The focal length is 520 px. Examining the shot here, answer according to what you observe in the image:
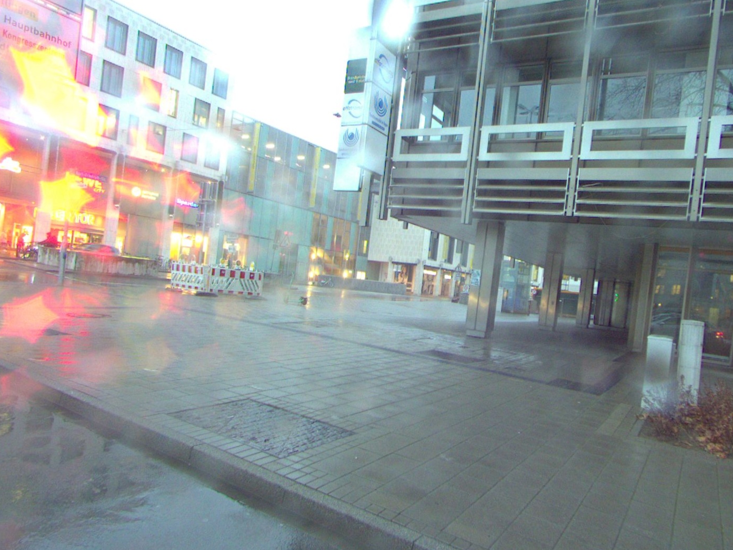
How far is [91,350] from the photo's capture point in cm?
750

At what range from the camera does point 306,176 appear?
69222mm

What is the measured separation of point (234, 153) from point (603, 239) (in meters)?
51.9

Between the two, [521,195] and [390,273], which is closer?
[521,195]

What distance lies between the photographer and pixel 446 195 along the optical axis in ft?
46.7

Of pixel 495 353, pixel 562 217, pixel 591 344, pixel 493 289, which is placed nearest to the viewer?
pixel 495 353

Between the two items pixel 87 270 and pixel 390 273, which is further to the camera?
pixel 390 273

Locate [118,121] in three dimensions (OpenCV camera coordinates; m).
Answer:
(-5.13, -3.08, 11.54)

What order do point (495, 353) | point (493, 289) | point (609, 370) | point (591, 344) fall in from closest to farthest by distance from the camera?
point (609, 370) < point (495, 353) < point (493, 289) < point (591, 344)

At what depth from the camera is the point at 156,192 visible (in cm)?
5384

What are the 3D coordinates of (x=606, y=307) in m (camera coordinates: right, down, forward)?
(15.69, 2.00, 32.51)

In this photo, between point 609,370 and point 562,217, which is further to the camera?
point 562,217

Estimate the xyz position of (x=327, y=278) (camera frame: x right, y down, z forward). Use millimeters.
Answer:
(-4497, 363, 62146)

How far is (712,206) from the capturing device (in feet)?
31.9

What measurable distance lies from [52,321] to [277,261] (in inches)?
627

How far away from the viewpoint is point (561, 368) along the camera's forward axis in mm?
9988

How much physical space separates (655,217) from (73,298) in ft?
46.0

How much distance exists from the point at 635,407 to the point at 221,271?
15993 millimetres

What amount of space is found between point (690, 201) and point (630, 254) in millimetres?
6936

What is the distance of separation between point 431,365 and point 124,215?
4944cm

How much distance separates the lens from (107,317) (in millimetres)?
11151

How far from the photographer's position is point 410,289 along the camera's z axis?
79.3 meters

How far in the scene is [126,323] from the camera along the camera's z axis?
1057cm
